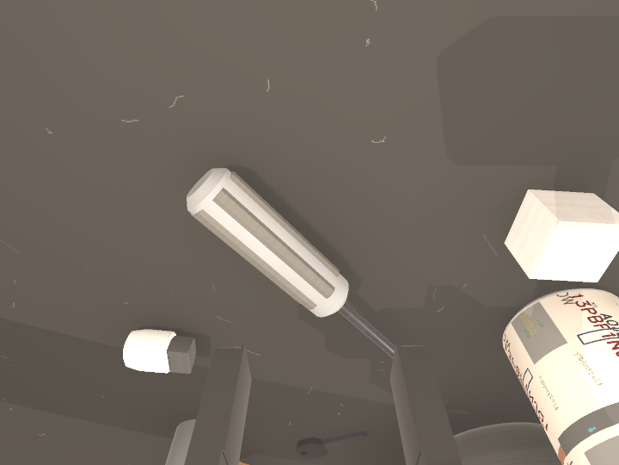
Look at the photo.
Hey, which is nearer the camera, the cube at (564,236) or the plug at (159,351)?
the cube

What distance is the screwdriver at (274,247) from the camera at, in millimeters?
Roughly 126 mm.

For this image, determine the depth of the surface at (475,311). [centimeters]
I'd say 16.9 cm.

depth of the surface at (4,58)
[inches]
Estimated at 4.4 in.

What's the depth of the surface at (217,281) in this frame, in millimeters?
That's 161 mm.

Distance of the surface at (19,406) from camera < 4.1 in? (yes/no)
no

